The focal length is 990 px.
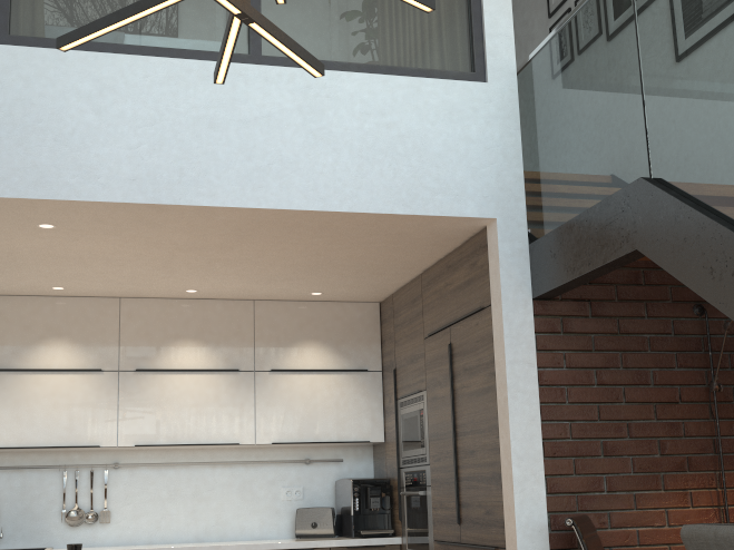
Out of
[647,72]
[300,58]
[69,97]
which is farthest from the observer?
[69,97]

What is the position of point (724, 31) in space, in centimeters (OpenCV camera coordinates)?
(122, -83, 339)

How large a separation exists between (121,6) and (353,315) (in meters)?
2.79

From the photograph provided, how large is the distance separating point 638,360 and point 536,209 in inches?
34.8

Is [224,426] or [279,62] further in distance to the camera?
[224,426]

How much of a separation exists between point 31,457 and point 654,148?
4369 millimetres

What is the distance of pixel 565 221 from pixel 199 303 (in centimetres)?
279

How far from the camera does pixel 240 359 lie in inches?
252

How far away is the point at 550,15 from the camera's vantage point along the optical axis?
7372 millimetres

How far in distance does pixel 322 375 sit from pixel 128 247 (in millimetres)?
1889

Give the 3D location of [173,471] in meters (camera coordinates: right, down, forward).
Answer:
(-1.27, 1.29, 6.45)

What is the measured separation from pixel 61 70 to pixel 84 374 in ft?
7.72

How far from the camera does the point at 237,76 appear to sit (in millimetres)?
4597

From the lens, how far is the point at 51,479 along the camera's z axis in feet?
20.5

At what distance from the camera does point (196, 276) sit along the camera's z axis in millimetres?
5793

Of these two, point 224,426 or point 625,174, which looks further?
point 224,426

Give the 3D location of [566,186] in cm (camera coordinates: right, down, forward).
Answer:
(91, -40, 451)

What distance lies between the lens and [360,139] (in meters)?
4.68

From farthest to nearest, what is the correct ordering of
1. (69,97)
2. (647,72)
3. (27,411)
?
(27,411), (69,97), (647,72)

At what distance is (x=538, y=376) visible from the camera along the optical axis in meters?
4.66

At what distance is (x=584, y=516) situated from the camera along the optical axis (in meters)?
4.43

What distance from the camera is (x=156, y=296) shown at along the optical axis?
6.32m

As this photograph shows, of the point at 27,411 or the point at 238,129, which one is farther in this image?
the point at 27,411
